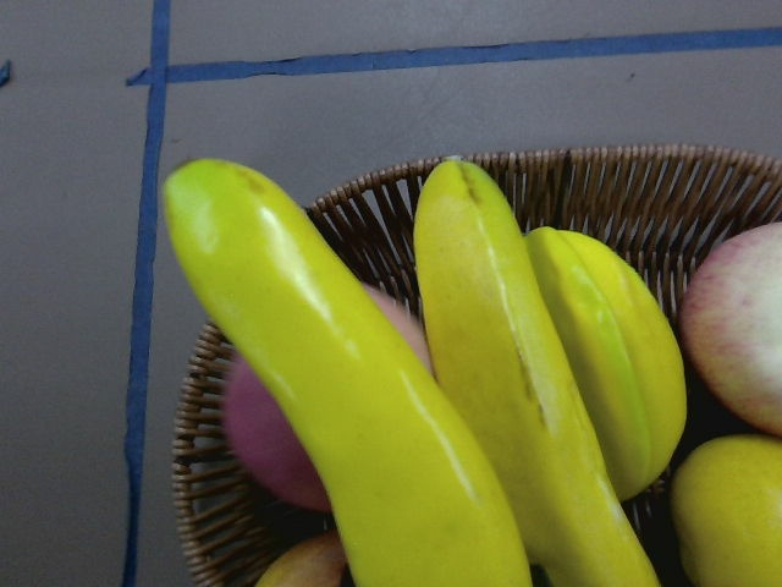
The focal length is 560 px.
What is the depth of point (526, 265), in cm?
16.5
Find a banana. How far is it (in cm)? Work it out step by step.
Position in the image: (422, 510)
Endpoints: (286, 414), (407, 346)
Size in the image = √((407 - 286)² + (414 - 346)²) = 139 px
Actual size ≈ 3.2 cm
Depth = focal length · actual size / size in the image = 560 · 3.2 / 139 = 12.9 cm
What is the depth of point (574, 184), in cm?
23.5
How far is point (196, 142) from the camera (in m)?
0.29
